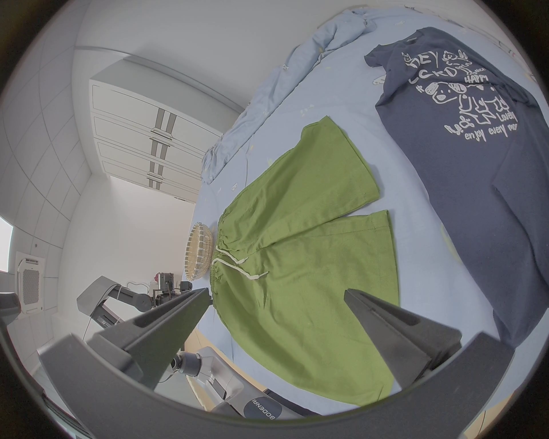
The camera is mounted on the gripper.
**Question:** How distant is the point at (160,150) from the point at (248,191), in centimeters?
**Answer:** 160.6 centimeters.

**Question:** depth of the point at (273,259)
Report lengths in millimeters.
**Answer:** 310 millimeters.

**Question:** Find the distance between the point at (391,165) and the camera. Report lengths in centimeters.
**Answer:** 17.4 centimeters.

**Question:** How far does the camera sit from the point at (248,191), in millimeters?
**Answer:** 484 millimeters.

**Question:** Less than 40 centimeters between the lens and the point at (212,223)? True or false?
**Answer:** False.

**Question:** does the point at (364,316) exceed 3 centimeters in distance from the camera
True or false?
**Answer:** True.

